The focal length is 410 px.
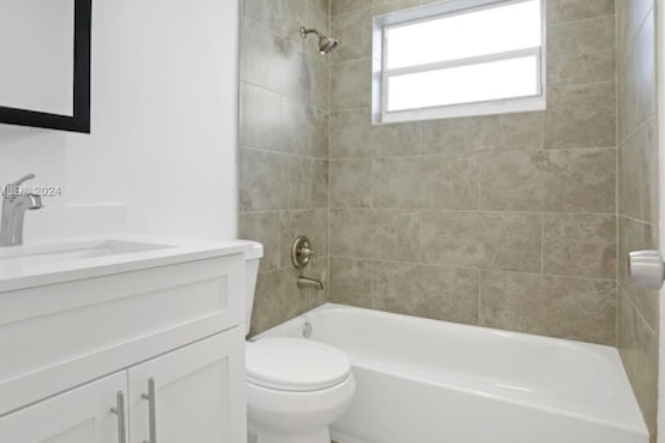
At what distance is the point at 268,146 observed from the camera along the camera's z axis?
6.91ft

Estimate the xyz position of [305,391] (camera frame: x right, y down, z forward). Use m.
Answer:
(-0.09, 0.57, 1.42)

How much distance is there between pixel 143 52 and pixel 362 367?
1.55 meters

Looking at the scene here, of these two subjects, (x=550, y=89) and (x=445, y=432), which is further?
(x=550, y=89)

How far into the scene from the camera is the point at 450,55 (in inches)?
92.8

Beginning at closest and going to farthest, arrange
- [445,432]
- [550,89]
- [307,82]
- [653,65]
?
[653,65] → [445,432] → [550,89] → [307,82]

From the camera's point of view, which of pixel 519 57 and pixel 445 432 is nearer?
pixel 445 432

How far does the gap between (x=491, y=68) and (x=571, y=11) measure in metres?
0.46

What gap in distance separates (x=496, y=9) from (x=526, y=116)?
0.69 metres

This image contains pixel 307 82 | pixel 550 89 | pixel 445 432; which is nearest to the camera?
pixel 445 432

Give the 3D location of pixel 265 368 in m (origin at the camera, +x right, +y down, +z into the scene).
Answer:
(-0.24, 0.53, 1.51)

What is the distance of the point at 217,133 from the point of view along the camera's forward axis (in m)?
1.84

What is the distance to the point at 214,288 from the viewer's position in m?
1.09

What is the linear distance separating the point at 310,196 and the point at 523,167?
46.4 inches

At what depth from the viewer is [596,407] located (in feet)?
4.93

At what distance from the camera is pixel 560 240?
2.01 metres

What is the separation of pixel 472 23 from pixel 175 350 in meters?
2.30

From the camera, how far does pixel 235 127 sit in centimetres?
194

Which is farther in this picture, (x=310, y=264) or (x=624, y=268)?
(x=310, y=264)

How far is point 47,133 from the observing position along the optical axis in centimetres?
121

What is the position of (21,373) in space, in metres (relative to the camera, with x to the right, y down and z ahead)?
(-0.54, 0.26, 0.72)

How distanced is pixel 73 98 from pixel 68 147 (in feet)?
0.54

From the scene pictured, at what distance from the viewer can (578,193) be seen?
196 cm
